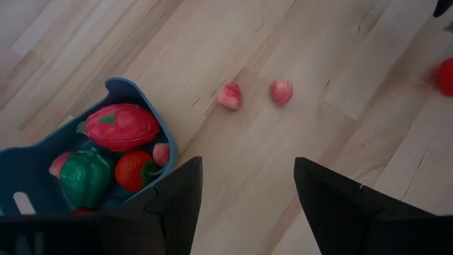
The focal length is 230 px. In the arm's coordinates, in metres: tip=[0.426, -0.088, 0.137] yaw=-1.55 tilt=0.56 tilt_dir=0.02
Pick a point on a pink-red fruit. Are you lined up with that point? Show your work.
Pink-red fruit: at (121, 126)
Where the gripper would land: (237, 175)
Offset right in the image ≈ -0.108 m
Offset up in the image ≈ 0.043 m
Image right, in the arm's axes = (cos(yaw), sin(yaw)) = (cos(-1.55), sin(-1.55)) = (0.021, -1.000)
Image up, in the arm's axes = (-sin(yaw), cos(yaw)) = (1.000, 0.021)
Move = offset right · image right + offset up · image up = -0.108 · (0.021, -1.000) + 0.043 · (1.000, 0.021) = (0.041, 0.109) m
Target = tip + move = (0.426, -0.088) + (0.041, 0.109) = (0.467, 0.021) m
Length of the move = √(0.041² + 0.109²) = 0.116 m
Lined up (within 0.02 m)? 0.116 ≥ 0.02, so no
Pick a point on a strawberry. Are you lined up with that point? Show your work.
Strawberry: at (133, 172)
Where the gripper would land: (237, 175)
Offset right in the image ≈ -0.100 m
Offset up in the image ≈ 0.002 m
Image right, in the arm's axes = (cos(yaw), sin(yaw)) = (cos(-1.55), sin(-1.55)) = (0.021, -1.000)
Image up, in the arm's axes = (-sin(yaw), cos(yaw)) = (1.000, 0.021)
Move = offset right · image right + offset up · image up = -0.100 · (0.021, -1.000) + 0.002 · (1.000, 0.021) = (0.000, 0.100) m
Target = tip + move = (0.426, -0.088) + (0.000, 0.100) = (0.426, 0.012) m
Length of the move = √(0.000² + 0.100²) = 0.100 m
Lined up (within 0.02 m)? 0.100 ≥ 0.02, so no
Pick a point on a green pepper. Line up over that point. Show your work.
Green pepper: at (85, 178)
Where the gripper would land: (237, 175)
Offset right in the image ≈ -0.143 m
Offset up in the image ≈ -0.004 m
Image right, in the arm's axes = (cos(yaw), sin(yaw)) = (cos(-1.55), sin(-1.55)) = (0.021, -1.000)
Image up, in the arm's axes = (-sin(yaw), cos(yaw)) = (1.000, 0.021)
Move = offset right · image right + offset up · image up = -0.143 · (0.021, -1.000) + (-0.004) · (1.000, 0.021) = (-0.007, 0.143) m
Target = tip + move = (0.426, -0.088) + (-0.007, 0.143) = (0.419, 0.055) m
Length of the move = √((-0.007)² + 0.143²) = 0.143 m
Lined up already (within 0.02 m)? 0.143 ≥ 0.02, so no
